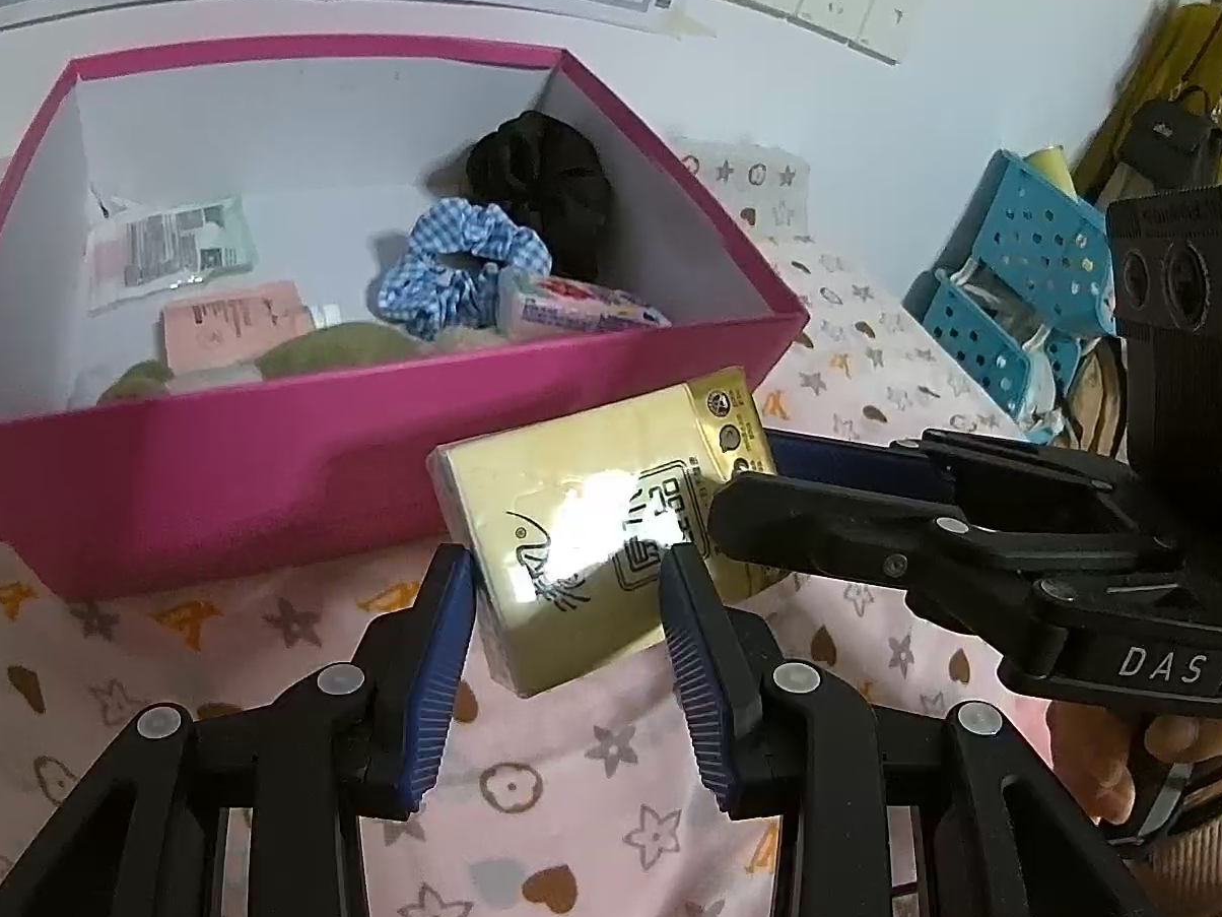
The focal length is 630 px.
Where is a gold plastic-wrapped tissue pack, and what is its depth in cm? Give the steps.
Position in the image: (604, 535)
Edges: (585, 411), (653, 644)
Size in the image = sqrt((653 - 585)^2 + (644 - 411)^2) = 243 px
True size: about 5.1 cm
Distance = focal length * true size / size in the image = 630 * 5.1 / 243 = 13.2 cm
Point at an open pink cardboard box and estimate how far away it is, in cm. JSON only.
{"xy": [244, 489], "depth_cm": 16.1}
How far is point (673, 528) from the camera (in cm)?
12.9
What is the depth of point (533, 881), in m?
0.16
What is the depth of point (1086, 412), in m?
0.85
